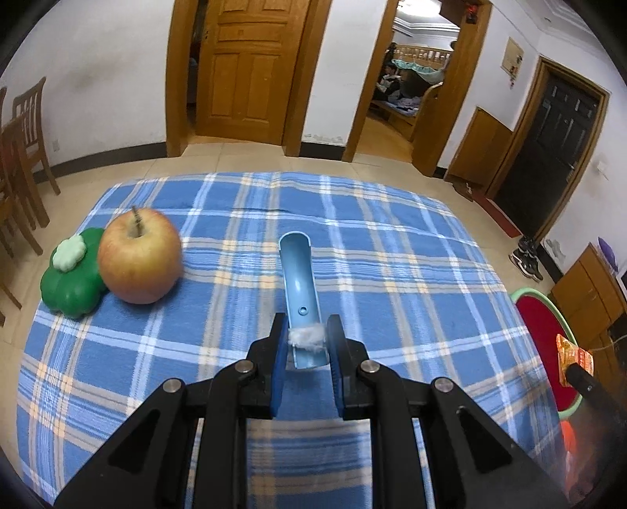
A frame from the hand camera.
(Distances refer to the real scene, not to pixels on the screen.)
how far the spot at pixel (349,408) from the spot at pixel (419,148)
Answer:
About 2603 mm.
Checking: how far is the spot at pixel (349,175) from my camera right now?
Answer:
About 1632 mm.
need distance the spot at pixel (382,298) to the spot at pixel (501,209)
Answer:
About 2960 mm.
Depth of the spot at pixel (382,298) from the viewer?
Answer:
About 202 mm.
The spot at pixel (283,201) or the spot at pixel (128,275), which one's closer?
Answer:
The spot at pixel (128,275).
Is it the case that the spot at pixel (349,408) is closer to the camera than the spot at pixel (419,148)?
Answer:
Yes.
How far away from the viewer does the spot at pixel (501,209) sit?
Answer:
About 2121 mm.
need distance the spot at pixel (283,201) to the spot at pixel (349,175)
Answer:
About 1494 mm.
